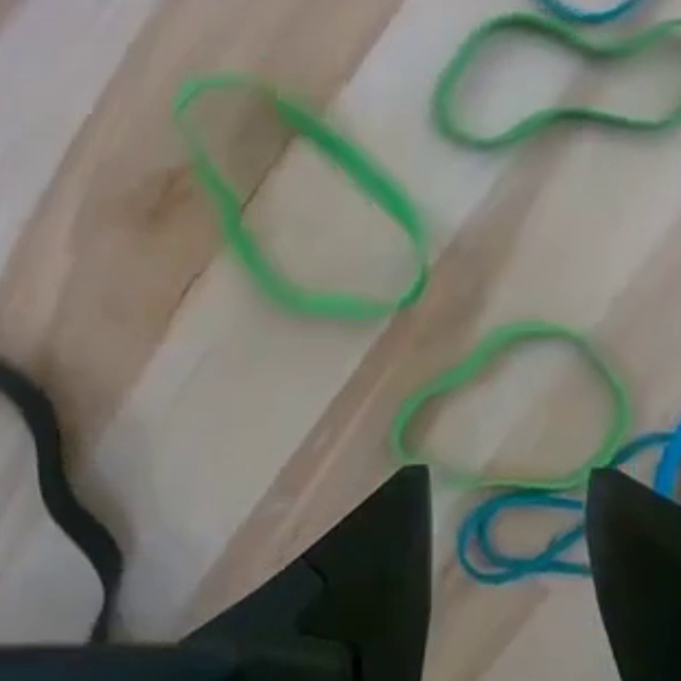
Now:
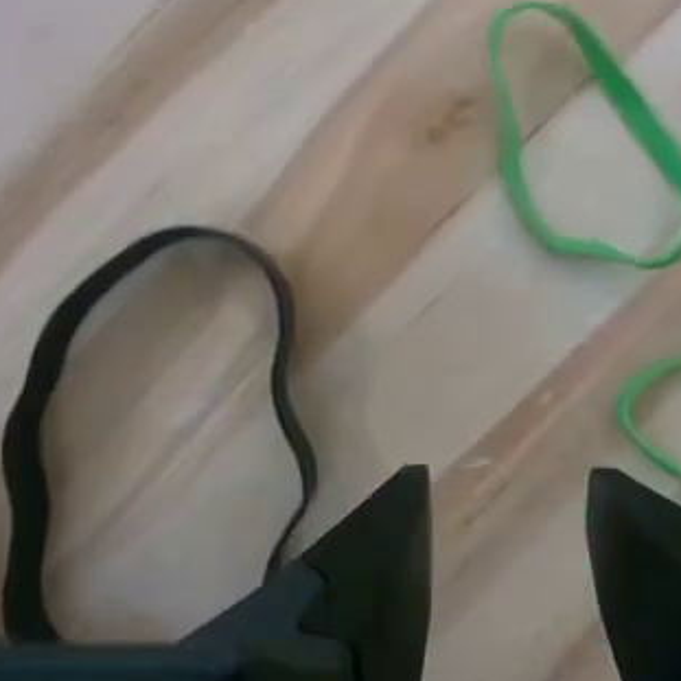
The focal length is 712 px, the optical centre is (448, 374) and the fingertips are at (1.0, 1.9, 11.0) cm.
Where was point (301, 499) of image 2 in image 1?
[103, 589]
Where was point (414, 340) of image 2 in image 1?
[186, 412]
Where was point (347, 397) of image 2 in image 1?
[133, 479]
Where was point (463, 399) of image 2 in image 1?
[245, 457]
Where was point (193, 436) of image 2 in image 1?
out of view
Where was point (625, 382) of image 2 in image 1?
[391, 414]
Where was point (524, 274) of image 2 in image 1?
[274, 331]
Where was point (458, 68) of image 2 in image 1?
[160, 144]
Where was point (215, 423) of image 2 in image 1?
[3, 531]
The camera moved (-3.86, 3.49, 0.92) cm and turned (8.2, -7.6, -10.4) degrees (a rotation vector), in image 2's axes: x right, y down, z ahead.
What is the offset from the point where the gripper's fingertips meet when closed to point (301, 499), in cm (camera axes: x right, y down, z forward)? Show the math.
Same point in image 1: (103, 589)
Lens distortion: small
Corrected for the turn = (103, 589) rotated by (-8.2, 7.6, 10.4) degrees = (159, 631)
Parallax in x = 159 − 301 = -142 px
Pixels from centre = 159 − 448 = -289 px
Depth = (focal length × move right − pixels from centre × move ahead) ÷ parallax = (712 × (-3.86) − (-289) × 0.92) ÷ (-142) = (-2748.32 − (-265.88)) ÷ (-142) = -2482.44 ÷ (-142) = 17.5 cm
Right of the camera = (x − centre x) × depth ÷ focal length = (301 − 448) × 17.5 ÷ 712 = -3.6 cm
Down from the camera = (y − centre y) × depth ÷ focal length = (499 − 374) × 17.5 ÷ 712 = 3.1 cm
From the fingertips = (right, down, depth) − fingertips = (-3.6, 3.1, 17.5) − (1.0, 1.9, 11.0) = (-4.6, 1.2, 6.5) cm
Between the fingers? no
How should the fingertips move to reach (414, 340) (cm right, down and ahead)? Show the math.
Same point in image 1: (186, 412)
Lens distortion: small
Corrected for the turn = (186, 412) rotated by (-8.2, 7.6, 10.4) degrees = (274, 473)
Parallax in x = 274 − 414 = -140 px
Pixels from centre = 274 − 448 = -174 px
Depth = (focal length × move right − pixels from centre × move ahead) ÷ parallax = (712 × (-3.86) − (-174) × 0.92) ÷ (-140) = (-2748.32 − (-160.08)) ÷ (-140) = -2588.24 ÷ (-140) = 18.5 cm
Right of the camera = (x − centre x) × depth ÷ focal length = (414 − 448) × 18.5 ÷ 712 = -0.9 cm
Down from the camera = (y − centre y) × depth ÷ focal length = (340 − 374) × 18.5 ÷ 712 = -0.9 cm
From the fingertips = (right, down, depth) − fingertips = (-0.9, -0.9, 18.5) − (1.0, 1.9, 11.0) = (-1.9, -2.8, 7.5) cm
Between the fingers? no
